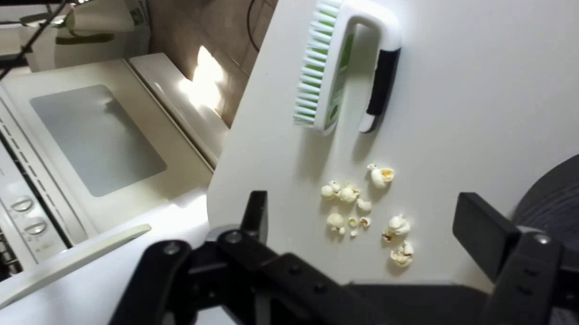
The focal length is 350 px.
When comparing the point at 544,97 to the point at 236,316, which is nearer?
the point at 236,316

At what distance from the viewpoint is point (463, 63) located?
22.5 centimetres

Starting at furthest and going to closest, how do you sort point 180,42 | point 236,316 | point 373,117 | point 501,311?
point 180,42 > point 373,117 > point 236,316 > point 501,311

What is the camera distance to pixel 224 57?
1.544 meters

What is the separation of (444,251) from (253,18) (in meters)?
1.270

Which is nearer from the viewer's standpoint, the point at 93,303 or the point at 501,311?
the point at 501,311

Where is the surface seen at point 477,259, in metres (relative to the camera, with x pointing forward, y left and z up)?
(0.137, -0.075, -0.039)

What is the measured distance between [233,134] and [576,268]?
35.2 centimetres

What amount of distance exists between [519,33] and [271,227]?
0.317 meters

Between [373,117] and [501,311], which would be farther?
[373,117]

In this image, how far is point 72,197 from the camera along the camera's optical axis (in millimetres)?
1164

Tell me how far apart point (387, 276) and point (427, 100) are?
175mm

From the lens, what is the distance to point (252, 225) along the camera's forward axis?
0.126 meters

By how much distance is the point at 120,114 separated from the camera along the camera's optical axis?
1.473m

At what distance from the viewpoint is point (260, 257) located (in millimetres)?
101

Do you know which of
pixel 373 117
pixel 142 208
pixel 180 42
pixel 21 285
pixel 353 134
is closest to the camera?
pixel 373 117

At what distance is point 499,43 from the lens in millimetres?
208

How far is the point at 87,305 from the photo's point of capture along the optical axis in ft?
2.908

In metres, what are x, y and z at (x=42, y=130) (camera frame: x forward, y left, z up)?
(1.281, 0.894, 0.115)

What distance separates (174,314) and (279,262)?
1.15 inches

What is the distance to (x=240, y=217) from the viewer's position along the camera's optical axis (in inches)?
18.45

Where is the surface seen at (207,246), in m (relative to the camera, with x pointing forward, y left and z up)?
(0.119, 0.028, -0.029)

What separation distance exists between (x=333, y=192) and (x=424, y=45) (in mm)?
150
